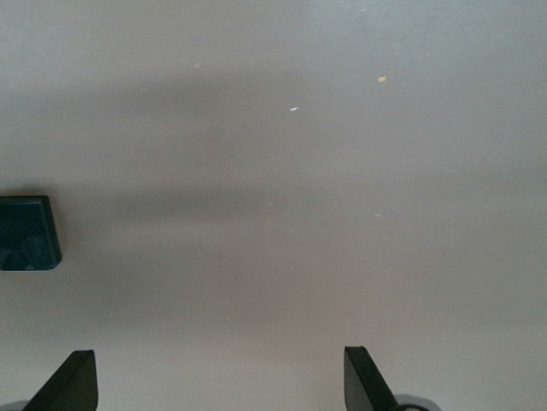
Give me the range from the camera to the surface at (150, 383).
20.6 inches
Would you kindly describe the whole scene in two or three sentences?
The view is of a smooth, light grey surface with soft shadows across it and a few tiny specks, including a yellow one, towards the upper right. A dark, greenish-black object with a rounded corner is cut off by the left edge. Two dark gripper fingers reach in from the bottom of the picture.
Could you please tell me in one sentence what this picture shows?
It shows a mostly bare, pale grey surface with a dark object partly in view at the left edge and two dark gripper fingers at the bottom.
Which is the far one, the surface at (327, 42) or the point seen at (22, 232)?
the point seen at (22, 232)
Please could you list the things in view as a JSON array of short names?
["light grey surface", "dark object at the left edge", "two dark gripper fingers", "small yellow speck", "small white specks"]
